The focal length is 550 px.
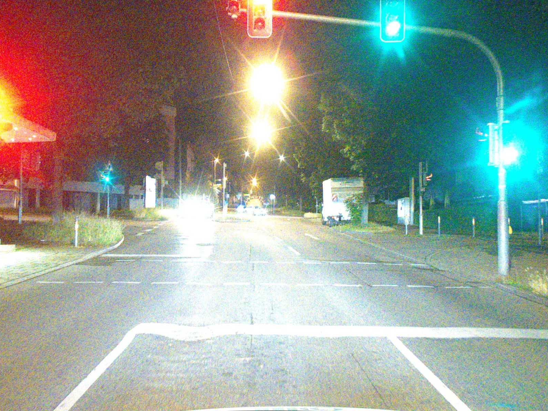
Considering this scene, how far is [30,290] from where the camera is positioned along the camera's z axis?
31.0ft

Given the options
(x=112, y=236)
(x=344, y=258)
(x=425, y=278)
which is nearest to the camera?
(x=425, y=278)

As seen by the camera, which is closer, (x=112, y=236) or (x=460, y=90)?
(x=112, y=236)

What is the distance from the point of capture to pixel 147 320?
6992 millimetres

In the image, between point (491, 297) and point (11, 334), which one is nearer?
point (11, 334)

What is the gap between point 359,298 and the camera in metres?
8.91

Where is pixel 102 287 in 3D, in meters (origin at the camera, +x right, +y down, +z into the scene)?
(-3.02, 1.38, 9.74)

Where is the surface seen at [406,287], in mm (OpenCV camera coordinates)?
(2428, 1440, 10165)

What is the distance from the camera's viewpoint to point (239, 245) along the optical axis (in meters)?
19.7

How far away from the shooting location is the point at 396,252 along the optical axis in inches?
708

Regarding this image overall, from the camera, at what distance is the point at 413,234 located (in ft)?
85.7

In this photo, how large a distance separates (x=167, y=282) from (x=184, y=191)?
209 feet

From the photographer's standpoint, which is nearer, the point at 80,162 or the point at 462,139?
the point at 80,162

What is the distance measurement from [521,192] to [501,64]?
29.2 metres

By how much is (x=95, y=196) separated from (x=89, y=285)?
189ft

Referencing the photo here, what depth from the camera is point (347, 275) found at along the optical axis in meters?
11.7

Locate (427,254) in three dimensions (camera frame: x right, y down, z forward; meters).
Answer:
(4.64, 1.42, 16.75)

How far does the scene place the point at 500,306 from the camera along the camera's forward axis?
8.57 meters

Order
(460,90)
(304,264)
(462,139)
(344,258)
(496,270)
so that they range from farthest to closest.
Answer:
(462,139) > (460,90) > (344,258) > (304,264) > (496,270)

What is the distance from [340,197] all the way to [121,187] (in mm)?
37038

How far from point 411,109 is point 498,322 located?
27618 mm

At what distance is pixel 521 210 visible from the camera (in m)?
39.4

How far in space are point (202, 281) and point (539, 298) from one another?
5921 millimetres
